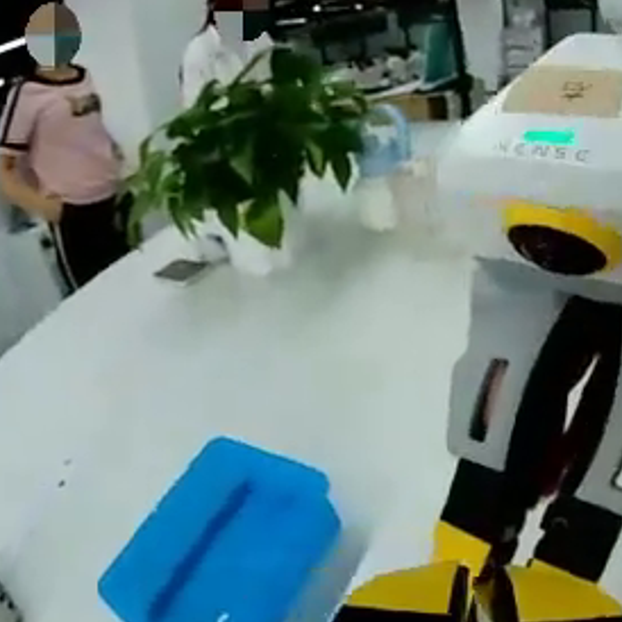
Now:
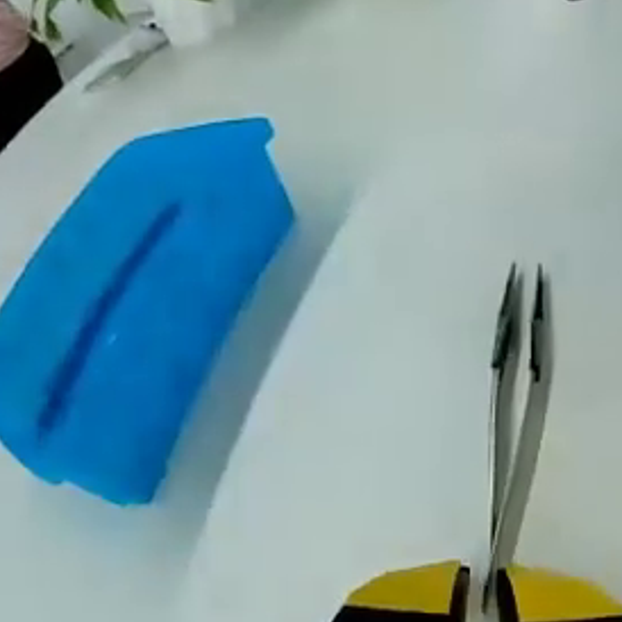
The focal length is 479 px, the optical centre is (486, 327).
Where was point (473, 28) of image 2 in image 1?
hidden
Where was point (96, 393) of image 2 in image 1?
[199, 609]
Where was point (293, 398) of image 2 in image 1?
out of view
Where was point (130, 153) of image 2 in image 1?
[221, 443]
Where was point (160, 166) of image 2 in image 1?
[244, 459]
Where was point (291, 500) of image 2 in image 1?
out of view
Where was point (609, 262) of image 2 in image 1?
hidden
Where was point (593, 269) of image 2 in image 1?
hidden
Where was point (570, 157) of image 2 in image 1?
hidden
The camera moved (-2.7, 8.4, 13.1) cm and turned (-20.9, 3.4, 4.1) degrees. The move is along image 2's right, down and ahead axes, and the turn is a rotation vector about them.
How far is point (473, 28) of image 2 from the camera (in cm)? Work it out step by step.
Match in image 1: hidden, so can't triangulate
Depth by eye ~ 33.0 cm
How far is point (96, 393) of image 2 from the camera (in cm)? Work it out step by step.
Match in image 1: (199, 609)
Lens distortion: too large to triangulate
Depth by eye ~ 16.9 cm
